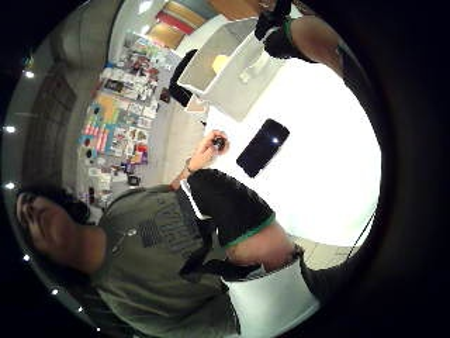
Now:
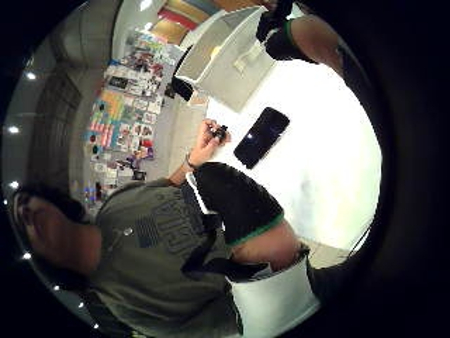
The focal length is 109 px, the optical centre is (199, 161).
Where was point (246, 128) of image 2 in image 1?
[247, 139]
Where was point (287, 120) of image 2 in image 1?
[287, 131]
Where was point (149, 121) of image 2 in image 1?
[144, 126]
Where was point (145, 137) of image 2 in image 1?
[140, 142]
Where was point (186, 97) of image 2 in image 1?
[183, 103]
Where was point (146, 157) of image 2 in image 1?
[141, 162]
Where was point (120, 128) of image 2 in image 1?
[114, 133]
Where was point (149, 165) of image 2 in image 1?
[144, 170]
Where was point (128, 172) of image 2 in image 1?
[122, 177]
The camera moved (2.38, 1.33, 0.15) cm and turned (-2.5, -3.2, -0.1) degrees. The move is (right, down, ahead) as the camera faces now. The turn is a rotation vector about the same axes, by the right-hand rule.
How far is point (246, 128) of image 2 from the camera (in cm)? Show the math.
Same point in image 1: (247, 139)
Lens distortion: small
With the camera's turn undone = (247, 139) rotated by (2.5, 3.2, 0.1) degrees = (255, 133)
Disparity in x = 255 - 246 = 9 px, too small to triangulate
Estimated depth ≈ 27.6 cm
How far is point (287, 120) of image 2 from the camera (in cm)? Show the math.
Same point in image 1: (287, 131)
Lens distortion: too large to triangulate
Estimated depth ≈ 17.7 cm
